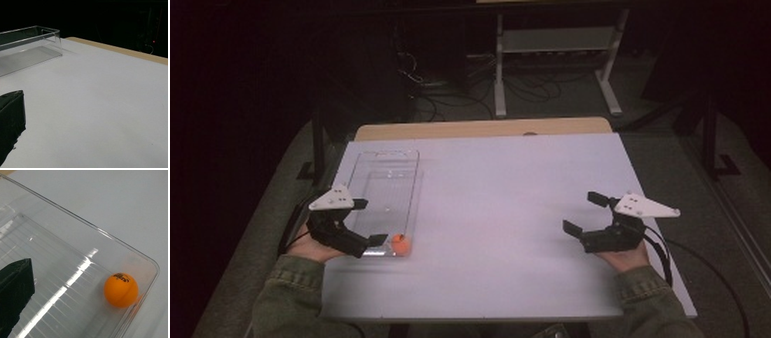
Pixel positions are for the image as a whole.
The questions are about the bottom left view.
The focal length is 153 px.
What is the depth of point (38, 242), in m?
0.253
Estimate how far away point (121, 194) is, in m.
0.314
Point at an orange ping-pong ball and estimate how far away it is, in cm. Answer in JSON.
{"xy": [121, 289], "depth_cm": 16.5}
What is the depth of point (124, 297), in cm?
16.4
